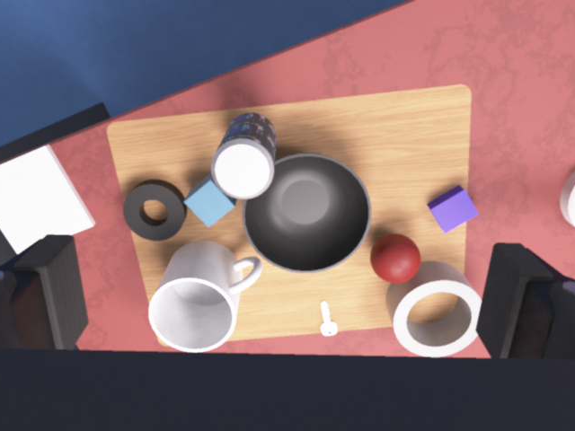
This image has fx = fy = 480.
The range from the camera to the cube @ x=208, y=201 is 510 mm.
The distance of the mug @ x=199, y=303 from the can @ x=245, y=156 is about 270 mm.
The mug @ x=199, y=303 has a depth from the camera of 599 mm.
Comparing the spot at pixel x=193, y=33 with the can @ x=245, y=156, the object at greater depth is the spot at pixel x=193, y=33.
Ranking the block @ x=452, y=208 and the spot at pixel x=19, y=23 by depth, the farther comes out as the spot at pixel x=19, y=23.
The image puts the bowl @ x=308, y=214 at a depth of 555 mm.
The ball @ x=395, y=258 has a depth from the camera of 522 mm.
